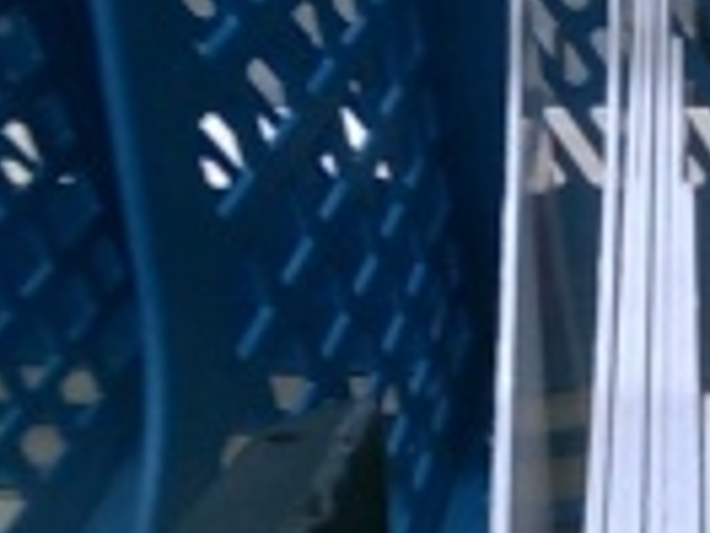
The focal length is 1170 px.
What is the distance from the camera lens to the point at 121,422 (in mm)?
304

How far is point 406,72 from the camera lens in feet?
0.750

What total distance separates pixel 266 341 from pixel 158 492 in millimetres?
32

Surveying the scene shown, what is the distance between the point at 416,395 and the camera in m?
0.239

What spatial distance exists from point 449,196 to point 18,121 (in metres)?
0.090

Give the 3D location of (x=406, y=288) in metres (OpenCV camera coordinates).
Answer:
(0.011, 0.004, 0.233)

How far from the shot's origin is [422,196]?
240 mm

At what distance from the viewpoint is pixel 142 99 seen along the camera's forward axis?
5.67 inches

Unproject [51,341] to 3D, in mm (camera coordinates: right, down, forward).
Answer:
(-65, 18, 279)

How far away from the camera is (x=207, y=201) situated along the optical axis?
0.159 metres

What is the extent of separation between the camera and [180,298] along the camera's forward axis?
15.2 cm

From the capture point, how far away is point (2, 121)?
261 millimetres

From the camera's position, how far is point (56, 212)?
27.8 cm

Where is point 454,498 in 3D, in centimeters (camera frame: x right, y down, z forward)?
(2.3, 5.3, 26.6)
